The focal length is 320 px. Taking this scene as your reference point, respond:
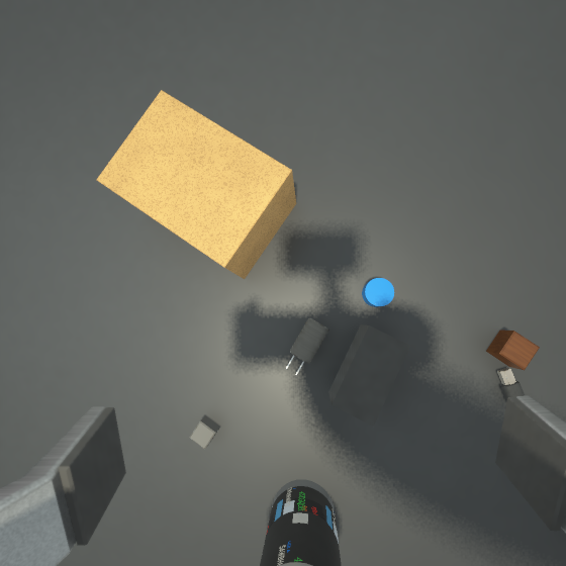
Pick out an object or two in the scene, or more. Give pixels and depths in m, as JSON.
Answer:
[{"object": "box", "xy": [202, 183], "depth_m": 0.314}, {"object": "block", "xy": [512, 349], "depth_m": 0.333}, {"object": "cap", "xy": [378, 292], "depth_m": 0.357}, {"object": "cube", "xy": [204, 432], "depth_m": 0.357}, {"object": "plug", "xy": [308, 342], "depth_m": 0.354}]

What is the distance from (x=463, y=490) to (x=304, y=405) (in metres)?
0.19

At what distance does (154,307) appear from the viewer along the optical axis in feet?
1.31

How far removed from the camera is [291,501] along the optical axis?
0.32m

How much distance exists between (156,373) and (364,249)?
0.955ft

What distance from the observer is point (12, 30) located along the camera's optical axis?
0.46 meters

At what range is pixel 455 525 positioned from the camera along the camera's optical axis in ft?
1.13

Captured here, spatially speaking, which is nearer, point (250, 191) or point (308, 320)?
point (250, 191)

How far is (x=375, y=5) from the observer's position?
420 millimetres

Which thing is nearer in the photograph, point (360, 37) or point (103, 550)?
point (103, 550)

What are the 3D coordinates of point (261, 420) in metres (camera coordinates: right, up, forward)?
(-0.025, -0.159, 0.374)

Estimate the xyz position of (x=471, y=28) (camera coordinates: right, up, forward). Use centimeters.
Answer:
(23.5, 31.7, 40.5)

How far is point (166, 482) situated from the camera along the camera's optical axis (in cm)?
37.6

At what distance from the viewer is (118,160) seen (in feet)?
1.07

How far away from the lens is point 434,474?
1.156 ft

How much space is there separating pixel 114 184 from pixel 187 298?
0.15 metres

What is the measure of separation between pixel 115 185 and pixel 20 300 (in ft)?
0.75

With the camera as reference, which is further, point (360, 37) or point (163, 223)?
point (360, 37)
